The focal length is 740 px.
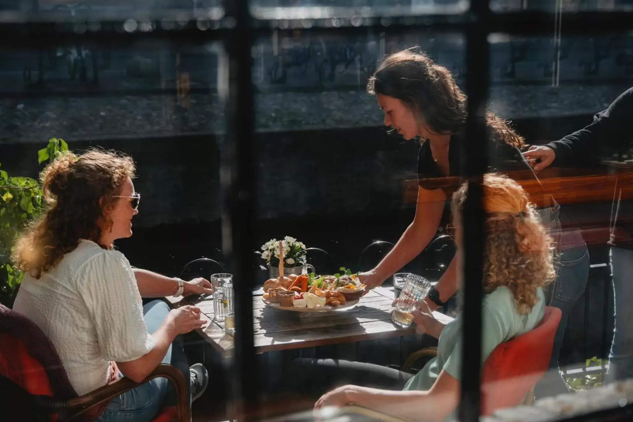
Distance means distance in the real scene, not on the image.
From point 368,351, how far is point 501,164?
1.75 metres

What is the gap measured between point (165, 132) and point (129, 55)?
59.6 inches

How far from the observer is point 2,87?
460 inches

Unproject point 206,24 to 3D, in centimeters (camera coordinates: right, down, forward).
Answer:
(-12, -21, 82)

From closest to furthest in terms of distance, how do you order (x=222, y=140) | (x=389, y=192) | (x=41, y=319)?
(x=222, y=140) < (x=41, y=319) < (x=389, y=192)

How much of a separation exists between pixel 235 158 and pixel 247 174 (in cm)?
2

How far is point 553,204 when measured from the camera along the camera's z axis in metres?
2.08

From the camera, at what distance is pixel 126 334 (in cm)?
217

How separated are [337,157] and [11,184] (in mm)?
12330

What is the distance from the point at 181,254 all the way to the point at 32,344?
919cm

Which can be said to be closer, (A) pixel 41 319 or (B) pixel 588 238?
(A) pixel 41 319

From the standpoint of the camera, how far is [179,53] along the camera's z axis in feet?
4.61

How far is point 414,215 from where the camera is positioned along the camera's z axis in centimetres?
270

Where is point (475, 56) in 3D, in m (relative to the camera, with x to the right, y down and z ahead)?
(0.20, -0.20, 0.96)

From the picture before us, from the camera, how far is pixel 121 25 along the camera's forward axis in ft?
2.56

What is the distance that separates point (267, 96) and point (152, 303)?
38.0 feet

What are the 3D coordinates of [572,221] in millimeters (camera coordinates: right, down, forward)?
(822, 34, 2438)

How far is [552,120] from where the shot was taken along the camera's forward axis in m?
16.6

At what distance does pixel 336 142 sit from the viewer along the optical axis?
573 inches

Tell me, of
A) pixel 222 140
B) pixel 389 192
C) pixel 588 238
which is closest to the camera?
pixel 222 140

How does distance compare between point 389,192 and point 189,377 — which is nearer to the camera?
point 189,377

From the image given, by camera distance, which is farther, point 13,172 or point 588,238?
point 13,172

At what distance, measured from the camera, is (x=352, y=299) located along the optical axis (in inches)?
111
